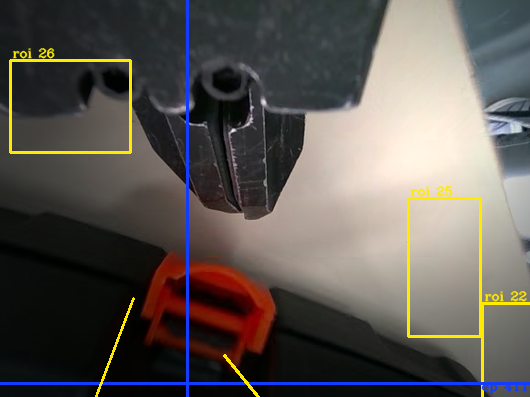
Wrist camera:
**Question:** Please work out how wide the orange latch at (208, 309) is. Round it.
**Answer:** 0.03 m.

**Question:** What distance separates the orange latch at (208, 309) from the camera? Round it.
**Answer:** 0.09 m.

